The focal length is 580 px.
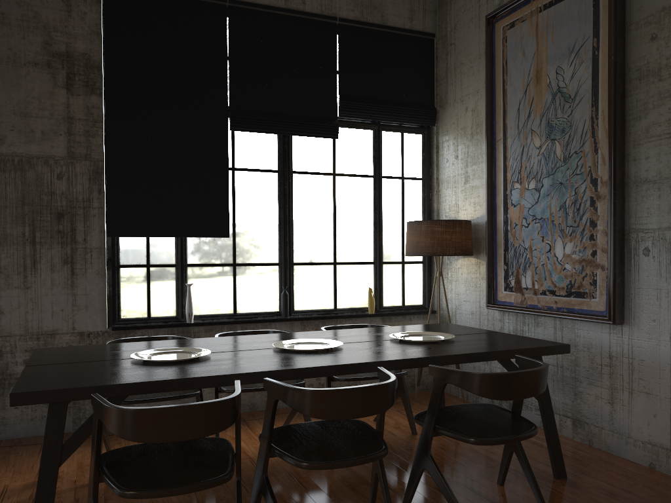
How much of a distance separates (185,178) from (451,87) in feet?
10.9

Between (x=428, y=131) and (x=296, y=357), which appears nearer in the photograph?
(x=296, y=357)

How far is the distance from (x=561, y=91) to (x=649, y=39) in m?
0.87

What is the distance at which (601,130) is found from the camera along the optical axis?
4.85 m

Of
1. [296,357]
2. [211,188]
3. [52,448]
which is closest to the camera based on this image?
[52,448]

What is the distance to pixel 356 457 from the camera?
3.19 meters

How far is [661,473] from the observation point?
443cm

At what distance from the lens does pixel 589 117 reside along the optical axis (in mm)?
4962

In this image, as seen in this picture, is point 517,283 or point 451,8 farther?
point 451,8

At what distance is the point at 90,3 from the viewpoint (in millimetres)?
5609

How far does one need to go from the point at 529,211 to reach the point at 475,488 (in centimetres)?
274

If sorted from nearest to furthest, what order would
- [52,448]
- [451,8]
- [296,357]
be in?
[52,448], [296,357], [451,8]

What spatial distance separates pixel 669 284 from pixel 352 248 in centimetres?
342

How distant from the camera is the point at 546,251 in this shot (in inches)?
214

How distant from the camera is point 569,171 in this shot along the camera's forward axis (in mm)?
5180

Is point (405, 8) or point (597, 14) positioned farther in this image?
point (405, 8)

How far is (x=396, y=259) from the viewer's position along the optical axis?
7101mm

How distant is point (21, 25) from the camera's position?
212 inches

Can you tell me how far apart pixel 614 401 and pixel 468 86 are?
373cm

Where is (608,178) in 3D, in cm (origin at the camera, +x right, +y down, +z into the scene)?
(221, -74, 470)

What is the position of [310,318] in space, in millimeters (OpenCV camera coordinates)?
(-275, 543, 6507)

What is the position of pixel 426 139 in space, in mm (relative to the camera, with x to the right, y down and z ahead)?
(1126, -1627, 7206)

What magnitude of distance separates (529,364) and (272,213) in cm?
353
